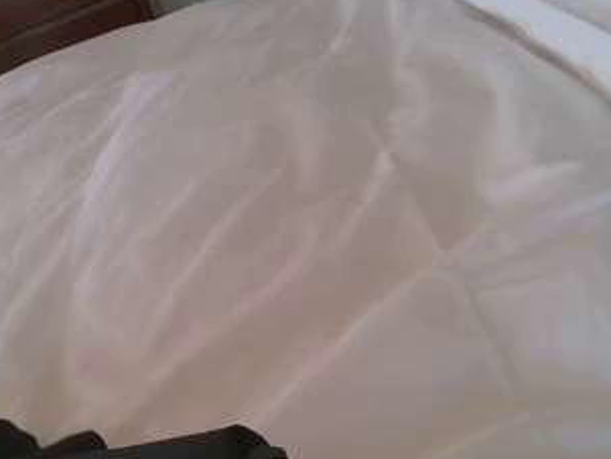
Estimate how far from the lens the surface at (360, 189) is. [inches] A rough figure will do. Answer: 23 inches
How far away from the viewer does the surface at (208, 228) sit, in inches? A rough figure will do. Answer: 23 inches
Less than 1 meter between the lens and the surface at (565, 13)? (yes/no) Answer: yes
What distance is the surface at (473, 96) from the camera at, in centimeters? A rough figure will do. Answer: 64 centimeters
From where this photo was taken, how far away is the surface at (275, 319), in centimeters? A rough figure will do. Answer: 46 centimeters
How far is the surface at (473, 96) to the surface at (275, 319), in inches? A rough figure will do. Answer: 11 inches
